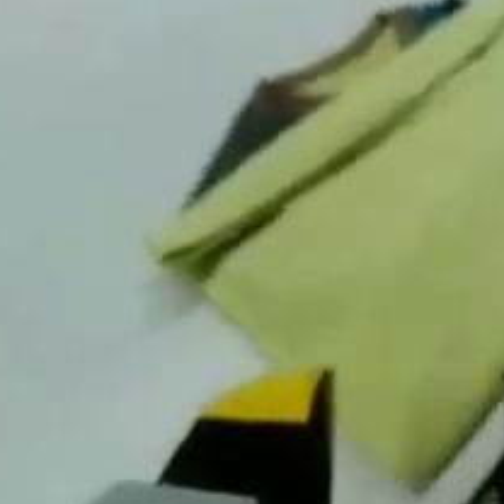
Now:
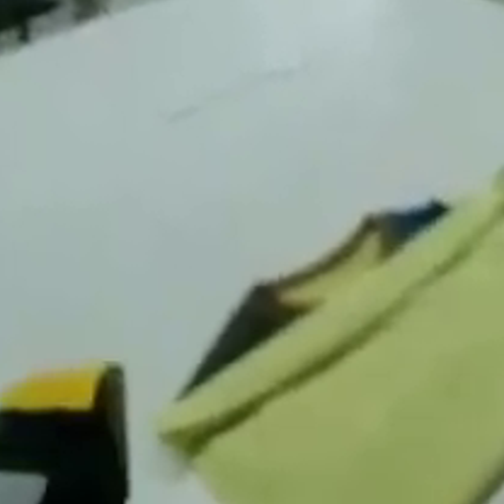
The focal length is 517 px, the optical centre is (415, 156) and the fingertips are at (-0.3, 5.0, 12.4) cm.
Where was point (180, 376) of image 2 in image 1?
[185, 184]
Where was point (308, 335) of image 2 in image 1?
[330, 125]
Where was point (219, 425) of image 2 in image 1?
[234, 235]
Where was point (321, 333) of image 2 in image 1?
[344, 122]
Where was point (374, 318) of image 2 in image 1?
[403, 106]
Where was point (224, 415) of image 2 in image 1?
[241, 221]
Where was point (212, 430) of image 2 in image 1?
[226, 242]
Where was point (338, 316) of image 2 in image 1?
[360, 105]
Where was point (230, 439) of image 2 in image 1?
[248, 250]
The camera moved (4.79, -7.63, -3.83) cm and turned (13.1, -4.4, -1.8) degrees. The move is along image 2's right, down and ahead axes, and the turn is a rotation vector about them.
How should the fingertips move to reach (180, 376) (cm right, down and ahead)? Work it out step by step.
In image 1: (185, 184)
Lens distortion: too large to triangulate
Depth ≈ 30.8 cm
Right of the camera ≈ -16.3 cm
Down from the camera ≈ 15.3 cm
From the fingertips = (right, down, depth) - fingertips = (-16.3, 15.3, 30.8) - (-0.3, 5.0, 12.4) = (-16.0, 10.3, 18.4) cm
Would closing now pinch that exact spot? no
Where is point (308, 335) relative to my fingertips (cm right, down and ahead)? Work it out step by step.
In image 1: (330, 125)
Lens distortion: too large to triangulate
Depth ≈ 33.9 cm
Right of the camera ≈ -7.4 cm
Down from the camera ≈ 12.5 cm
From the fingertips = (right, down, depth) - fingertips = (-7.4, 12.5, 33.9) - (-0.3, 5.0, 12.4) = (-7.1, 7.5, 21.5) cm
Would closing now pinch that exact spot? no
